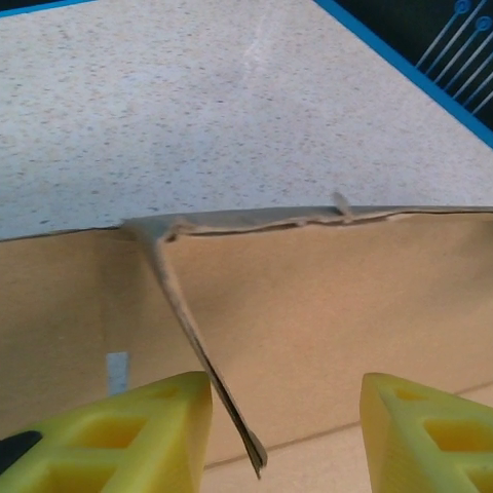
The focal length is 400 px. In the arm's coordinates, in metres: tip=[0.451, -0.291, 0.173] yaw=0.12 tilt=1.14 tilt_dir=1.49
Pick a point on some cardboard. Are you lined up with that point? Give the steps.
Cardboard: at (306, 300)
Spot straight below the gripper: (173, 470)
Gap right in the image: about 0.023 m
Gap up in the image: about 0.047 m
Image right, in the arm's axes = (cos(yaw), sin(yaw)) = (cos(0.12), sin(0.12)) = (0.993, 0.120)
Image up, in the arm's axes = (-sin(yaw), cos(yaw)) = (-0.120, 0.993)
Move = gap right * image right + gap up * image up = 0.023 * (0.993, 0.120) + 0.047 * (-0.120, 0.993) = (0.017, 0.049) m
Goal = tip + move = (0.451, -0.291) + (0.017, 0.049) = (0.468, -0.242) m
Length of the move = sqrt(0.017^2 + 0.049^2) = 0.052 m
Lined up (within 0.02 m)? 0.052 >= 0.02, so no
